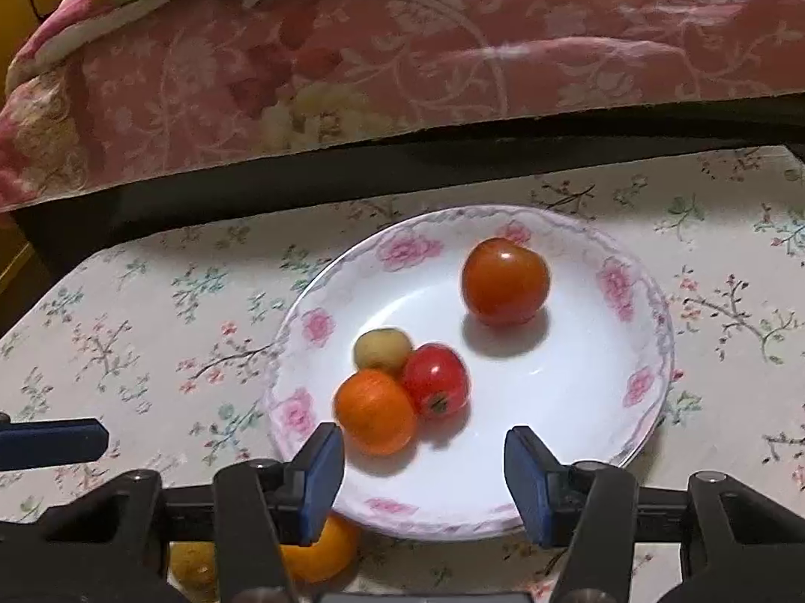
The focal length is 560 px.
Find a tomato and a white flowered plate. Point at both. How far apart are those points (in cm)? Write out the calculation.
Tomato: at (507, 279), depth ~ 24.9 cm
White flowered plate: at (586, 374), depth ~ 24.3 cm
Offset across the image ~ 5.6 cm
Depth offset = 24.9 - 24.3 = 0.6 cm
Distance = sqrt(offset across the image**2 + depth offset**2) = sqrt(5.6**2 + 0.6**2) = 5.6 cm
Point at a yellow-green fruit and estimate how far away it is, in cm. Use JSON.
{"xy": [386, 350], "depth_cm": 25.1}
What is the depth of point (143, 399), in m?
0.30
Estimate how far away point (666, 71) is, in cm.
26.6
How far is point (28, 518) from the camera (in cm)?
24.9
